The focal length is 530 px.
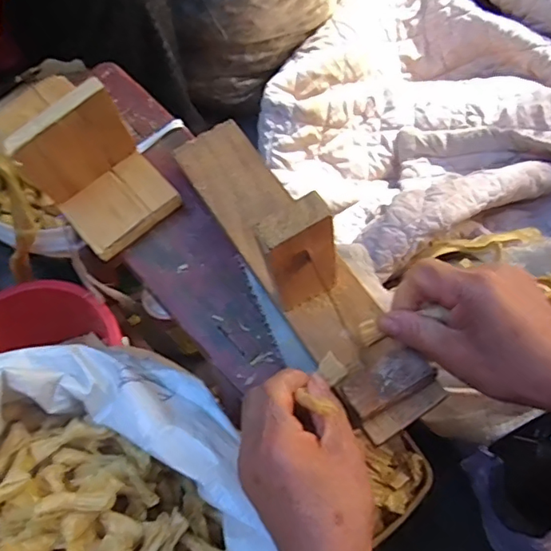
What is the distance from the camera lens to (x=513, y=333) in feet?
0.970

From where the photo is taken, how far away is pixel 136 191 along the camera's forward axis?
435 mm

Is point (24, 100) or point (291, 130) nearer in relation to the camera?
point (24, 100)

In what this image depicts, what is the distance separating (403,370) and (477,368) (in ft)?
0.156

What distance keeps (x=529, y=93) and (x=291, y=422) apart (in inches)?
31.20

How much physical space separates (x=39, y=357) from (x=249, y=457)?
229mm

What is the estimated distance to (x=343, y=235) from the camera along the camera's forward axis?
81.7 cm

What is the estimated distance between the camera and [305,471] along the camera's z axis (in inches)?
11.15

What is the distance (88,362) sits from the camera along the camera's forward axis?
1.452 feet

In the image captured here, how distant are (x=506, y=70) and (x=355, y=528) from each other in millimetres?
914

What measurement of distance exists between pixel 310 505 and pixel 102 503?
16.8cm

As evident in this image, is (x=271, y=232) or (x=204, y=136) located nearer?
(x=271, y=232)

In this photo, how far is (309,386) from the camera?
0.335 m

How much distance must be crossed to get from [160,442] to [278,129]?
57.6cm

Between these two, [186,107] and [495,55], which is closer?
[186,107]

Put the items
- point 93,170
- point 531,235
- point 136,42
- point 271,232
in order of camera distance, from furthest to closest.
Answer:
point 531,235 → point 136,42 → point 93,170 → point 271,232

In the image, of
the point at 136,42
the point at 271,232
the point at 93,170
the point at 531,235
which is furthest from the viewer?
the point at 531,235

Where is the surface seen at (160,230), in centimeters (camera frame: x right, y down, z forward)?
(-9.5, -3.7, 43.8)

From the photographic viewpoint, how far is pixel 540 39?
900mm

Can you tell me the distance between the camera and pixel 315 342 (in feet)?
1.217

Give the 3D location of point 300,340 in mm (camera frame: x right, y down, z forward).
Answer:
(18, 46, 378)

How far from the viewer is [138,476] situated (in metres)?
0.405

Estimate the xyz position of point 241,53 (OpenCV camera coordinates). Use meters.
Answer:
(-0.056, -0.368, 0.883)
